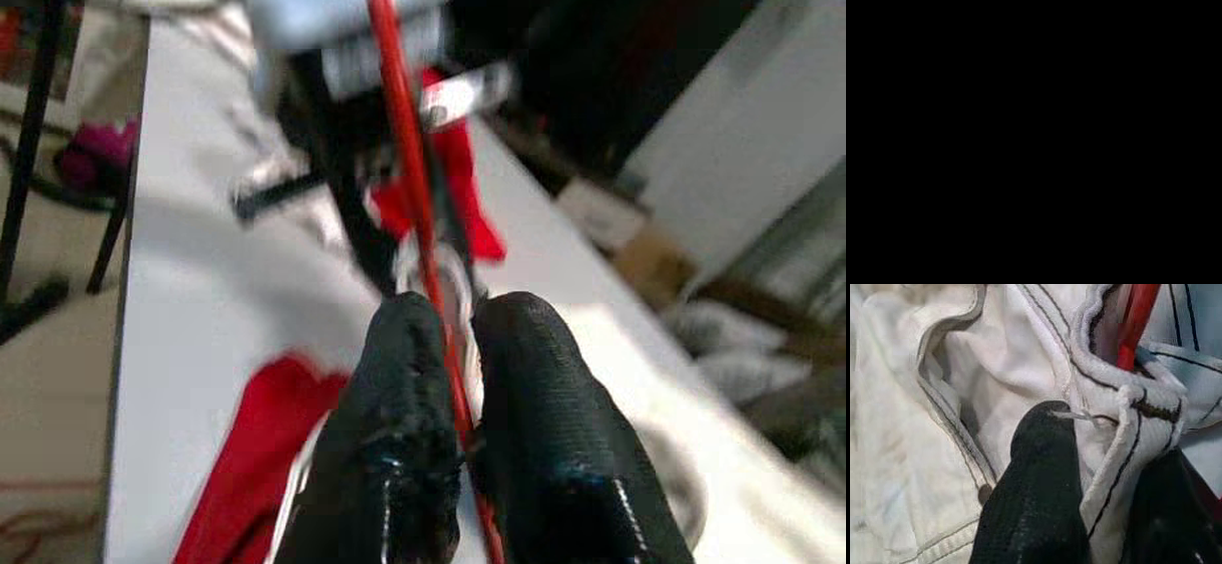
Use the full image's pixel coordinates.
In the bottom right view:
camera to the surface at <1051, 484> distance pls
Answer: I'd say 61 mm.
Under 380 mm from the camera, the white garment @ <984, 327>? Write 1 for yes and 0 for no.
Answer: 1
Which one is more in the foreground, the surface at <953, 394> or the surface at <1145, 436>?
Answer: The surface at <1145, 436>, by the look of it.
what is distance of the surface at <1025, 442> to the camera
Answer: Roughly 69 mm from the viewpoint.
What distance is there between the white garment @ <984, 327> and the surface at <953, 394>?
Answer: The distance is about 33 mm.
